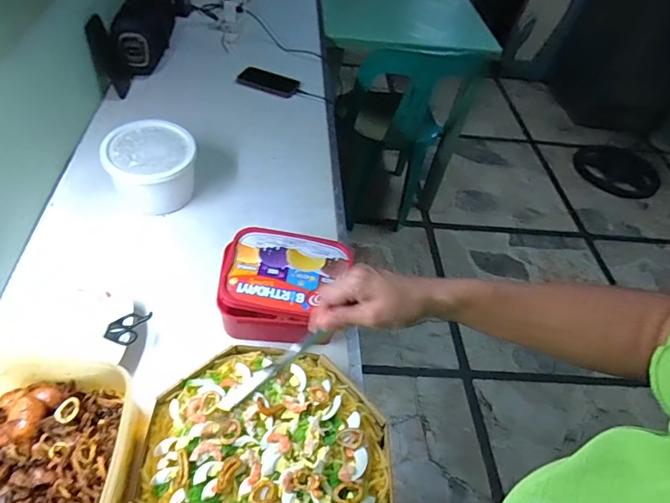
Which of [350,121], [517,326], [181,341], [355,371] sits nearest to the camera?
[517,326]

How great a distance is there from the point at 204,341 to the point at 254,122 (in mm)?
539

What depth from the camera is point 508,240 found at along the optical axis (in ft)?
6.47

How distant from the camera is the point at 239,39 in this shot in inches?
52.59

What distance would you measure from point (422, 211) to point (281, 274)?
4.793 feet

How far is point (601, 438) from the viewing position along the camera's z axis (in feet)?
0.85

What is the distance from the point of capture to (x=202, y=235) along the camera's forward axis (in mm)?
826

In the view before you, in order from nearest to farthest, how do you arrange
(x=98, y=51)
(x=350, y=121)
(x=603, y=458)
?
(x=603, y=458) → (x=98, y=51) → (x=350, y=121)

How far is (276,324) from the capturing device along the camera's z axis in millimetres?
619

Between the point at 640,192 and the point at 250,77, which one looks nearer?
the point at 250,77

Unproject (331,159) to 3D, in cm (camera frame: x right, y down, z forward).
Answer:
(-1.3, -20.5, 102.1)

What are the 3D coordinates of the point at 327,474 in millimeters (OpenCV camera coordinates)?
(-10, 269, 504)

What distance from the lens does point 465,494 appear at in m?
1.23

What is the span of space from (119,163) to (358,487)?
64.7cm

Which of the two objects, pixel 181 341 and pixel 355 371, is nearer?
pixel 355 371

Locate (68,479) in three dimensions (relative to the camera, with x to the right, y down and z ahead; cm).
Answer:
(-30.2, 25.9, 44.4)

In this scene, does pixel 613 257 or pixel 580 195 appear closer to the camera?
pixel 613 257

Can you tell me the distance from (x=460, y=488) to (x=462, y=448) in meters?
0.12

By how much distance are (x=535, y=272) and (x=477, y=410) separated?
71.8 cm

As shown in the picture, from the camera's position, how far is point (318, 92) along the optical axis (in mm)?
1184

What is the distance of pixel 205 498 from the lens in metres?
0.46

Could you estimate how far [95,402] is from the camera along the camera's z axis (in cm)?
53.0

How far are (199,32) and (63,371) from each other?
115.7 cm
